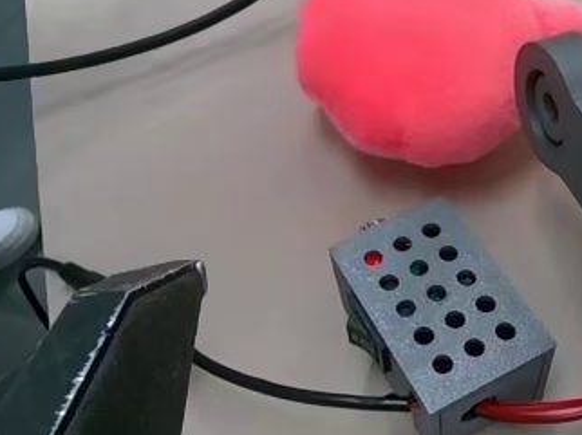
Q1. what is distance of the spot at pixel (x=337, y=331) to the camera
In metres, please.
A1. 0.224 m

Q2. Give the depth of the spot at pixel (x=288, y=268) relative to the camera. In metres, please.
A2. 0.241 m

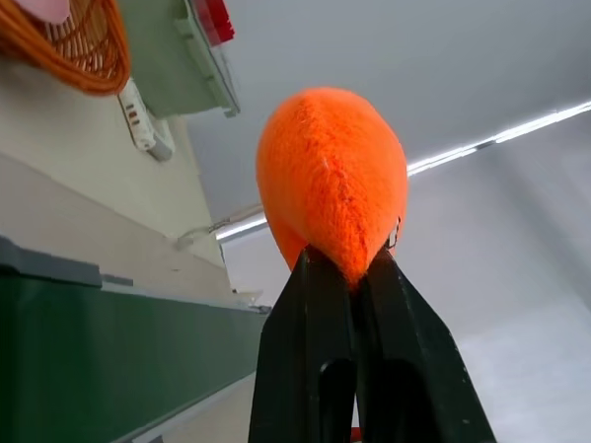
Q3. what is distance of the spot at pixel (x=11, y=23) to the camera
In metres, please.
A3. 0.252 m

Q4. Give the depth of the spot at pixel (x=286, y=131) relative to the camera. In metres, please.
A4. 0.094 m

